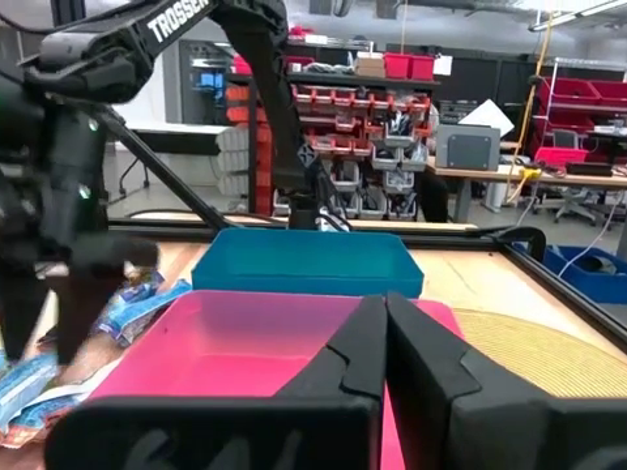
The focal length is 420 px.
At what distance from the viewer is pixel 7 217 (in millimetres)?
302

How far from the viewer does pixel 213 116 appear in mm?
4588

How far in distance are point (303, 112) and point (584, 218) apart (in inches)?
112.26

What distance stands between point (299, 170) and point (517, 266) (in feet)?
1.297

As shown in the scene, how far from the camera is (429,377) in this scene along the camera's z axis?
0.206 ft

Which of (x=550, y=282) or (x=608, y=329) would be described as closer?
(x=608, y=329)

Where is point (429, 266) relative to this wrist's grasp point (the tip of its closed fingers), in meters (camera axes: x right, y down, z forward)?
(0.170, 0.033, 0.566)

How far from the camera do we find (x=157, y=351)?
0.351m

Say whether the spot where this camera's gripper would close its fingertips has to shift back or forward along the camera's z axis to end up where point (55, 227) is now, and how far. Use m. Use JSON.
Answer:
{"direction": "forward", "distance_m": 0.209}

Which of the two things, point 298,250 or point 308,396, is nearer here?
point 308,396

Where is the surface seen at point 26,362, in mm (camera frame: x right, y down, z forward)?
(-242, 108, 370)

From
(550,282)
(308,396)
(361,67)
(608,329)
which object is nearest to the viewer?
(308,396)

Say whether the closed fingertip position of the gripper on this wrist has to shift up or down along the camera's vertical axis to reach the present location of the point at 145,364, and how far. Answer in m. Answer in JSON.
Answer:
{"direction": "down", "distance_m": 0.081}

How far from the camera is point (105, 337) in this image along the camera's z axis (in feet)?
1.487

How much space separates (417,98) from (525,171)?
69.7 centimetres

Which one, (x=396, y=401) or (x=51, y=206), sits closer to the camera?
(x=396, y=401)

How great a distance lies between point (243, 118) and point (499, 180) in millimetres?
1536

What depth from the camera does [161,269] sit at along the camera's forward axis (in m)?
0.630

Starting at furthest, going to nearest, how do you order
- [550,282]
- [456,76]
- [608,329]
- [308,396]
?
[456,76] → [550,282] → [608,329] → [308,396]

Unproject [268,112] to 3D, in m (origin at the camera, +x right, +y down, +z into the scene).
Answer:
(-0.065, -0.180, 0.630)

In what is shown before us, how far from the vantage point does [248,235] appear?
606mm

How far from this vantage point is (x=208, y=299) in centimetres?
41.6

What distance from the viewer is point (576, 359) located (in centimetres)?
42.8

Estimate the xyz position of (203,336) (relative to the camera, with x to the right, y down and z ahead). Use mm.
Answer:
(-107, 99, 418)

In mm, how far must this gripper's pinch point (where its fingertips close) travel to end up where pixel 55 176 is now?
317

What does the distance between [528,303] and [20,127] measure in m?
0.581

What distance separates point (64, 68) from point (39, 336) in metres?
0.274
